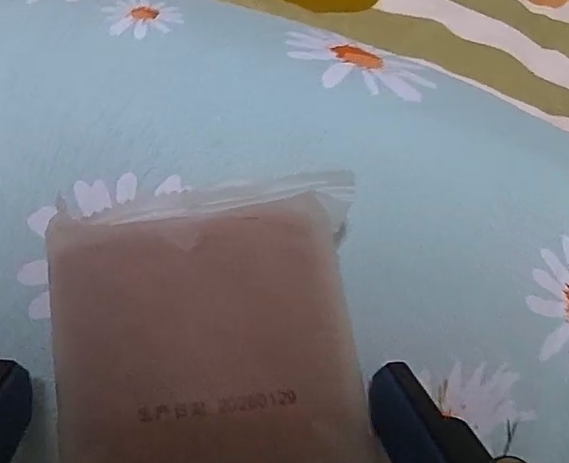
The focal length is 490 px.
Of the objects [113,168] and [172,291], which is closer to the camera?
[172,291]

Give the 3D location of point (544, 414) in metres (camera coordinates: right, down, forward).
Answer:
(0.081, 0.053, 0.124)

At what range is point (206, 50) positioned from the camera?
0.564 ft

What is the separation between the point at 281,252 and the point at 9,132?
10.9cm

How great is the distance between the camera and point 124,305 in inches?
3.74

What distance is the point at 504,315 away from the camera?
137mm

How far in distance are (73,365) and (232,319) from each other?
3.5cm

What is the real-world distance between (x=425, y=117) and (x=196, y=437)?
0.136m

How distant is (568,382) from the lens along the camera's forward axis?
0.130m

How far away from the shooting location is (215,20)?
0.609 ft

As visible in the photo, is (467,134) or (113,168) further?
(467,134)

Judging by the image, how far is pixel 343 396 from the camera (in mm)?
93

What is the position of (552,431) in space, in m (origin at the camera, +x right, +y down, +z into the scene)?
(0.084, 0.059, 0.122)

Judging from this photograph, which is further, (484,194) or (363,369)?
(484,194)

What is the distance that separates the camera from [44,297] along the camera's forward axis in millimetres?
122

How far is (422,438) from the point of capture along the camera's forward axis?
0.083 metres

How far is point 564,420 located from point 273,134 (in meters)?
0.132

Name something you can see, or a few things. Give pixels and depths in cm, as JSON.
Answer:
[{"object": "frosted pink snack pouch", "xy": [210, 378], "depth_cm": 8.8}]
